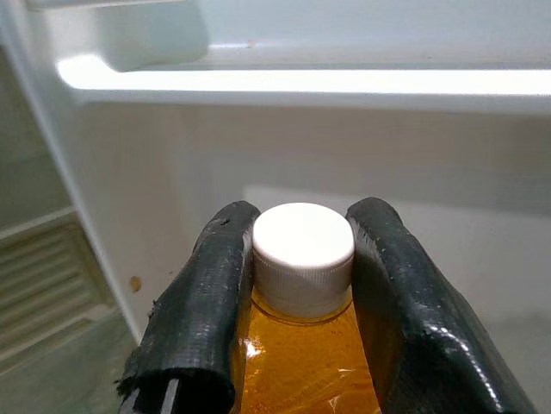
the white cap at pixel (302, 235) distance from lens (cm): 8.4
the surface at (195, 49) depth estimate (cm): 20.6
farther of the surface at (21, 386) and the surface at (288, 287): surface at (21, 386)
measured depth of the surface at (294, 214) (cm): 9.2
